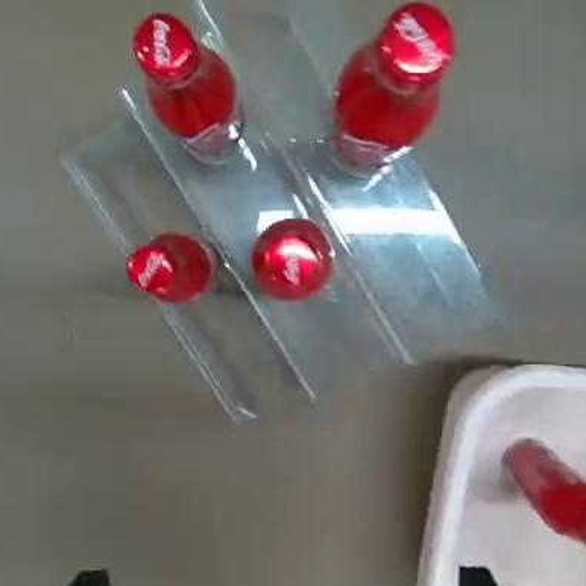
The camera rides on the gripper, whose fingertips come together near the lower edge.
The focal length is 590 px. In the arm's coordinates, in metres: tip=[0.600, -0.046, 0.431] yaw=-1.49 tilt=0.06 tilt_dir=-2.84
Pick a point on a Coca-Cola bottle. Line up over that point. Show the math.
Coca-Cola bottle: at (386, 97)
Where the gripper would land: (308, 346)
Offset right in the picture ~ 0.039 m
Offset up in the picture ~ 0.152 m
Picture right, in the arm's axes = (cos(yaw), sin(yaw)) = (cos(-1.49), sin(-1.49)) = (0.081, -0.997)
Picture up, in the arm's axes = (-sin(yaw), cos(yaw)) = (0.997, 0.081)
Move = offset right * picture right + offset up * picture up = 0.039 * (0.081, -0.997) + 0.152 * (0.997, 0.081) = (0.155, -0.027) m
New position = tip + move = (0.600, -0.046) + (0.155, -0.027) = (0.755, -0.073) m
Distance to move = sqrt(0.155**2 + (-0.027)**2) = 0.157 m
Already lined up (within 0.02 m)? 0.157 >= 0.02, so no
